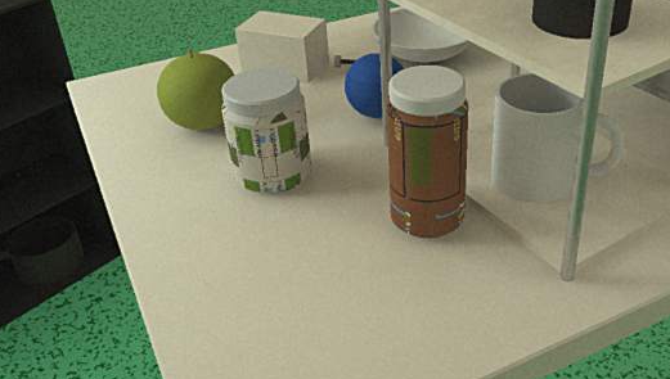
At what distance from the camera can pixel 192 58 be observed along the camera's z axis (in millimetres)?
732

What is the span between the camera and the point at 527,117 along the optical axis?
1.854ft

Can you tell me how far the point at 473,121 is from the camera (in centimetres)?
72.5

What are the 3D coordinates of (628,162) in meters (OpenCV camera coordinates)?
(0.267, -0.024, 0.647)

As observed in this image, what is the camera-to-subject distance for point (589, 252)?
0.554 meters

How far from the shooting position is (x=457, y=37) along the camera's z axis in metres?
0.888

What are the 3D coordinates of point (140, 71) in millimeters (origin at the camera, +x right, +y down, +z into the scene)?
(-231, -142, 888)

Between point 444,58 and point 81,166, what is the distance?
1.362 m

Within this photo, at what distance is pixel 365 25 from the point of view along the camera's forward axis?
96.0 centimetres

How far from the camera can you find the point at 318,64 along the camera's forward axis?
0.847m

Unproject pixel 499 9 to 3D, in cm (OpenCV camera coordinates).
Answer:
(13.1, -14.4, 57.0)

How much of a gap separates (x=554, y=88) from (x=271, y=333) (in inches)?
12.35

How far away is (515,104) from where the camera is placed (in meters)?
0.630

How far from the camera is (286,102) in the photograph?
616 mm
